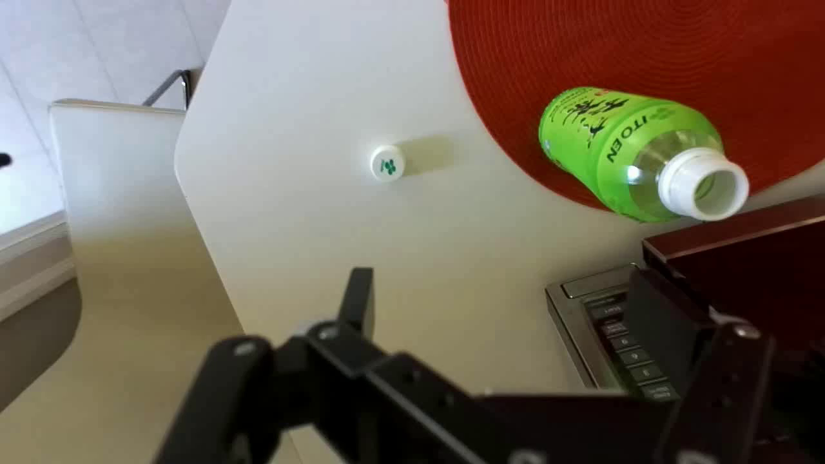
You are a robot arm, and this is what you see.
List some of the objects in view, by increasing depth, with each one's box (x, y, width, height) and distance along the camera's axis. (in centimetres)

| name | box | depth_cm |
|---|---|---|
| white bottle cap | [658, 148, 91, 73] | 21.2 |
| green plastic bottle | [539, 87, 210, 135] | 23.3 |
| red round placemat | [448, 0, 377, 208] | 37.9 |
| white bottle cap | [370, 145, 35, 37] | 40.1 |
| white chair | [0, 100, 242, 364] | 74.8 |

